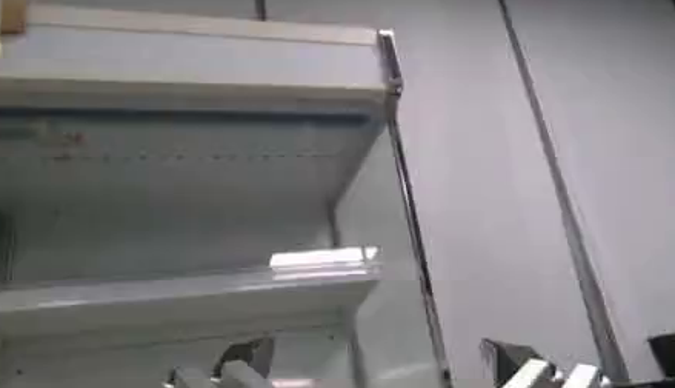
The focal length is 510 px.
Q1. How far is the spot at pixel (385, 107) from the spot at pixel (342, 279) (m)? Tell me briefly.
A1. Roughly 0.41 m in a straight line.

Q2. How much further away from here is the spot at pixel (474, 202) than the spot at pixel (342, 279) (m)? Tell me briefly.
A2. Just about 0.86 m.

Q3. So how far away from us is the spot at pixel (122, 42) in this picture (m)? Tell me briefly.
A3. Roughly 1.04 m.

